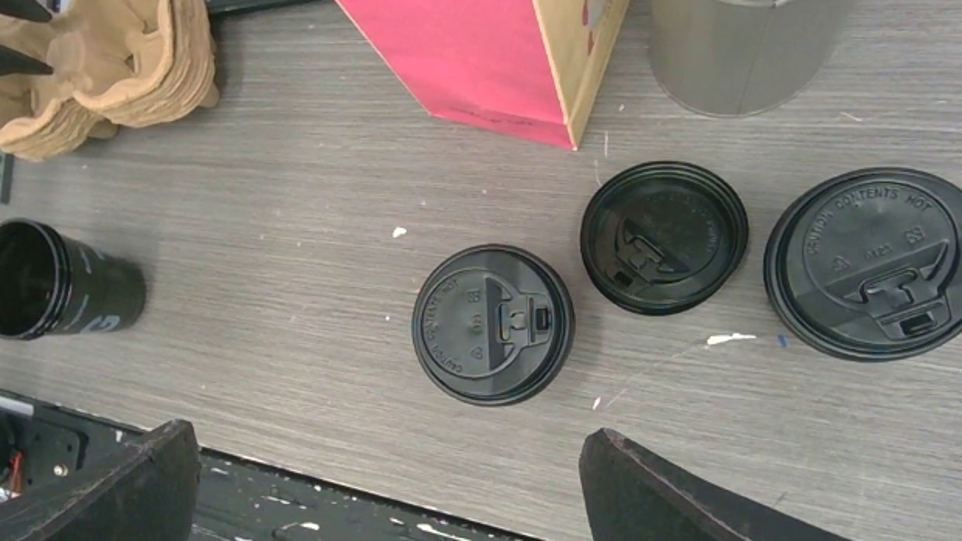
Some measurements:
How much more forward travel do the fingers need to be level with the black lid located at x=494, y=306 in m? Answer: about 0.172 m
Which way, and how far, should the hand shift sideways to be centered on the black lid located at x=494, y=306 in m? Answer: 0.053 m right
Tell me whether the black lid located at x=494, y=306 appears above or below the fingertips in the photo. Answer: above
